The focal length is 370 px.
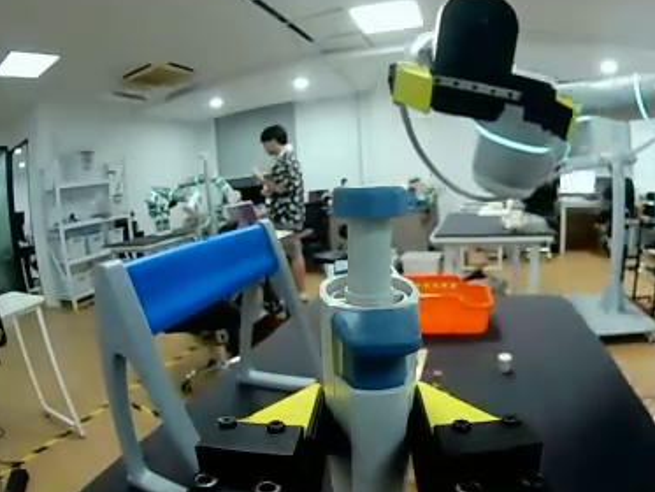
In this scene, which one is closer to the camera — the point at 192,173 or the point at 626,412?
the point at 626,412

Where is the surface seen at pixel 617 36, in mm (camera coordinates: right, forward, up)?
(3045, 2621, 2315)

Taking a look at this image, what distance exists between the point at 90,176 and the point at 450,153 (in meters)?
5.039

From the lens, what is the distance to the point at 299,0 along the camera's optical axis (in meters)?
2.594

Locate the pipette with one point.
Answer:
(374, 338)

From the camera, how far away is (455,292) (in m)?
0.823

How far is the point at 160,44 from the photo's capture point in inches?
116.80

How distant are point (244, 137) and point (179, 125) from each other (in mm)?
1207

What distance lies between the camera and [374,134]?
18.203ft

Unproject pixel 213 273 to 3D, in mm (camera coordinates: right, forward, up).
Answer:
(-126, 397, -30)

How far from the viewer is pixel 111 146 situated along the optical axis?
4570 mm

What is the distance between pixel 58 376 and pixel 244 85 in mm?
4271

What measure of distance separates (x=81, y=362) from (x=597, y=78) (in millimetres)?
6955

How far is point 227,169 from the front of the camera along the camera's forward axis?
6582mm

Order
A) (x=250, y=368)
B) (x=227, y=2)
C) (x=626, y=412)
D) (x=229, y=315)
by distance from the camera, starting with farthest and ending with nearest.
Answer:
(x=227, y=2)
(x=229, y=315)
(x=250, y=368)
(x=626, y=412)

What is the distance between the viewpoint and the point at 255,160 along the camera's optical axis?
6.387 metres

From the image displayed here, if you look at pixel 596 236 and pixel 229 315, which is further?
pixel 596 236

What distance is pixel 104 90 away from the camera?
3.805 meters
